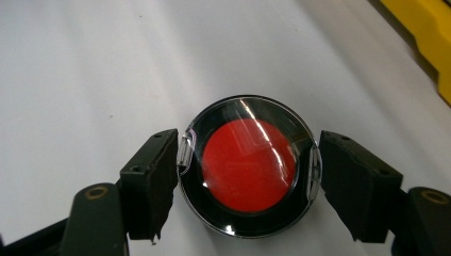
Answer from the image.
1. Confirm or deny: the red disc is wider than 7 cm.
no
